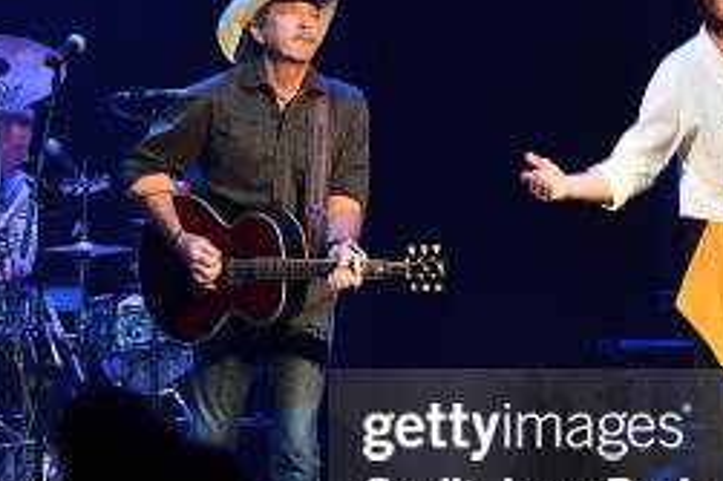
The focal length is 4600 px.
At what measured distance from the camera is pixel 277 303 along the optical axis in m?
17.6

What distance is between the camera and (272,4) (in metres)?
18.5

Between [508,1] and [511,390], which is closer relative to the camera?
[511,390]

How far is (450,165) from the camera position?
84.7 ft

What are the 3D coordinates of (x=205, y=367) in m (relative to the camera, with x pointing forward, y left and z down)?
(17.79, 0.60, 0.49)

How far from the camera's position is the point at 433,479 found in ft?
66.3

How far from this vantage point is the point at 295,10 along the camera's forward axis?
18.3 m

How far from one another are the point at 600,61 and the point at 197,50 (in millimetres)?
2755

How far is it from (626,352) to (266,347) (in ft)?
15.1

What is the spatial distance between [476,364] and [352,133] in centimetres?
764

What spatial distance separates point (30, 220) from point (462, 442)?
4.98 metres

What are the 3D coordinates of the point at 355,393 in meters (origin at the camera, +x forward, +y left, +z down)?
(21.01, 0.03, 0.70)

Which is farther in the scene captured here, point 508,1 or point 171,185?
point 508,1

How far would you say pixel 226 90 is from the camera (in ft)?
59.9

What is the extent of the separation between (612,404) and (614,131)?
18.3 feet

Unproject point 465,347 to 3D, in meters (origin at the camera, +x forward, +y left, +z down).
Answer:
(25.87, -0.58, 0.60)

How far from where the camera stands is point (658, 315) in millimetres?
24068

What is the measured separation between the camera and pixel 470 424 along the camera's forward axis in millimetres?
20112

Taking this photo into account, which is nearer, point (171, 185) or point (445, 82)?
point (171, 185)

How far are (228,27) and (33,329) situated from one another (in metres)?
5.50

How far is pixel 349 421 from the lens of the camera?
68.0ft
